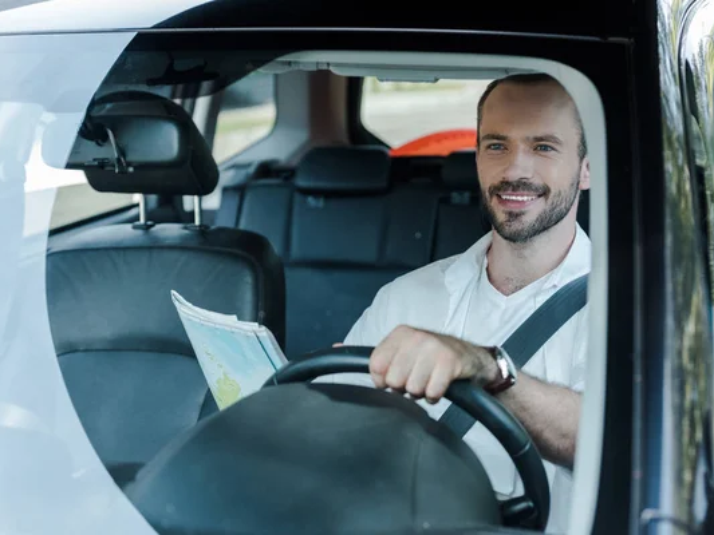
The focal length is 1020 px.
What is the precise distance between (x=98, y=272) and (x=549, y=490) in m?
1.24

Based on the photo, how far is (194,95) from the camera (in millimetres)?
2200

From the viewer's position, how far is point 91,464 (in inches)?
54.1

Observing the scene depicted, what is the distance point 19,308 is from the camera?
5.62 feet

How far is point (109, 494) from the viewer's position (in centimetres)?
125

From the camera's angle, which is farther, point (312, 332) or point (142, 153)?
point (312, 332)

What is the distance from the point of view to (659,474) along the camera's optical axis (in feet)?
3.30

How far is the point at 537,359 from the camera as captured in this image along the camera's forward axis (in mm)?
1675

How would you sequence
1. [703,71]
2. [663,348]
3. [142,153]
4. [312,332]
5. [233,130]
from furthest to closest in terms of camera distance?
[233,130] > [312,332] > [142,153] > [703,71] > [663,348]

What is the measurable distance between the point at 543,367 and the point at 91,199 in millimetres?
1533

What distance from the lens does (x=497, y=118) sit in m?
1.79

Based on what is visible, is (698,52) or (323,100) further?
(323,100)

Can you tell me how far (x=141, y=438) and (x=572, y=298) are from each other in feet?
2.39

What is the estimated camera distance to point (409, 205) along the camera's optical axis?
351 centimetres

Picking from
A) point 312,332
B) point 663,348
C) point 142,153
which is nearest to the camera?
point 663,348

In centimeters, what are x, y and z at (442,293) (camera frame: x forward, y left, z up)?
(195, -16, -5)

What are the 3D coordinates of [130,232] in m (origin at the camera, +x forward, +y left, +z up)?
(2.36, 0.52, 0.08)

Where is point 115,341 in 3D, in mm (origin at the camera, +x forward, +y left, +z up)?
(2146, 508, -157)

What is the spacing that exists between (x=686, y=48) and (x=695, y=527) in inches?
24.7

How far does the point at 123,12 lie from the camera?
4.78 ft

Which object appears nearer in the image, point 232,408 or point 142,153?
point 232,408

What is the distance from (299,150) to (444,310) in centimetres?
298

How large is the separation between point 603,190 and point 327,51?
0.41m
